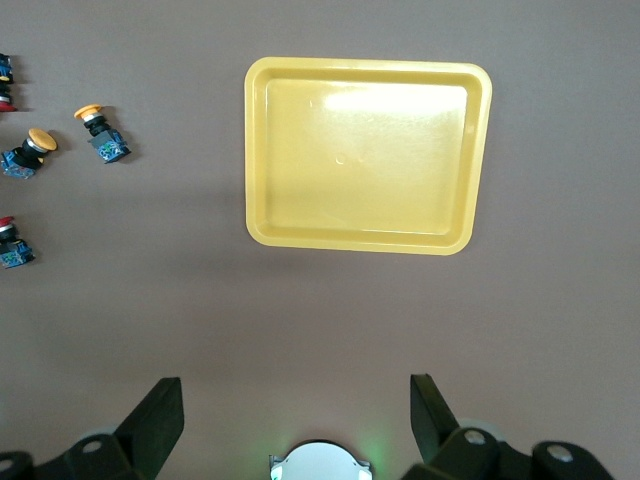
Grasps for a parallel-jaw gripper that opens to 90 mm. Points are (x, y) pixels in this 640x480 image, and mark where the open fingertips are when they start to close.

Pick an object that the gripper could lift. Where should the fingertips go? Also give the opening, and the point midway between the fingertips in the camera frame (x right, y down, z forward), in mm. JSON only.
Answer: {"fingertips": [[100, 102], [119, 163]], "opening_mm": 90, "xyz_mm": [-316, -161, 573]}

